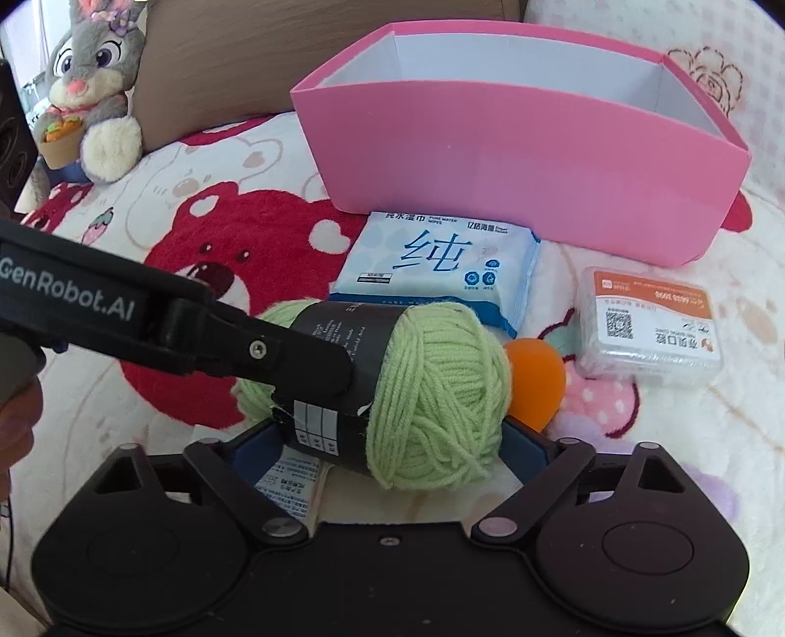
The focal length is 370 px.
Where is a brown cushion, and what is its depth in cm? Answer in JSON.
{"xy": [236, 59], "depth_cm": 35.3}
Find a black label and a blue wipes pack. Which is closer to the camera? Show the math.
Black label: pixel (370, 330), depth ≈ 14.1 cm
Blue wipes pack: pixel (437, 260), depth ≈ 22.1 cm
Depths: 14.1 < 22.1
Closer: black label
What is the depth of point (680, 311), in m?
0.16
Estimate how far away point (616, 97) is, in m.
0.26
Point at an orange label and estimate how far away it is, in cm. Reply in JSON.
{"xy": [654, 292], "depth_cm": 16.9}
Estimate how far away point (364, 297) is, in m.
0.23
